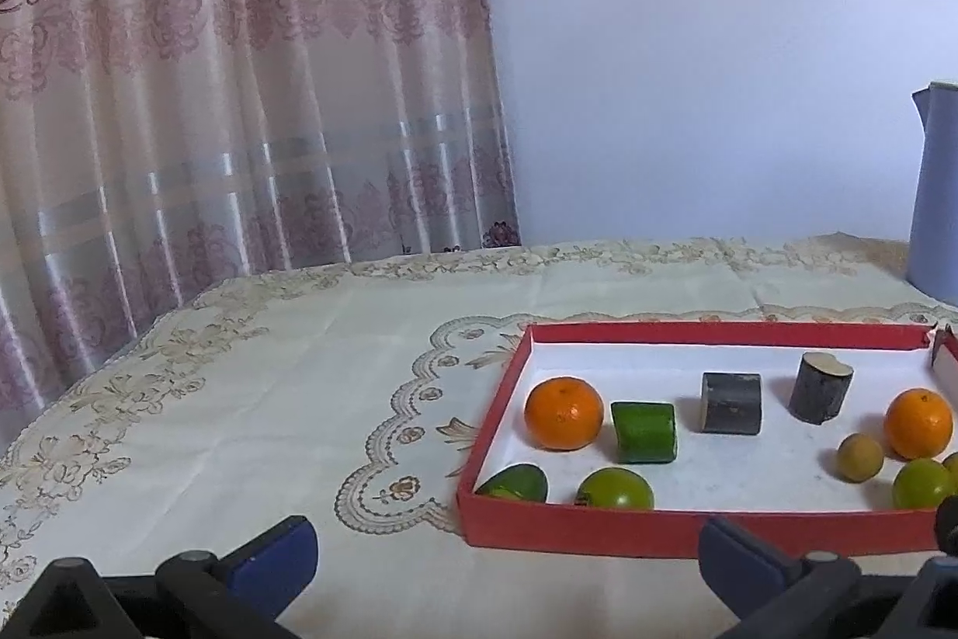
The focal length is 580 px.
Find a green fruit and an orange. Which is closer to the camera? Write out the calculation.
Green fruit: at (612, 485), depth ~ 25.3 cm
Orange: at (561, 408), depth ~ 31.5 cm
Compare the depths: 25.3 < 31.5
Closer to the camera: green fruit
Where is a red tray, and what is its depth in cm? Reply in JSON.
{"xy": [626, 359], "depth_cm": 40.1}
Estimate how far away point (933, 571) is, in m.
0.074
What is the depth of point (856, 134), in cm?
93.1
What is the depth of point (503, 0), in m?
1.157
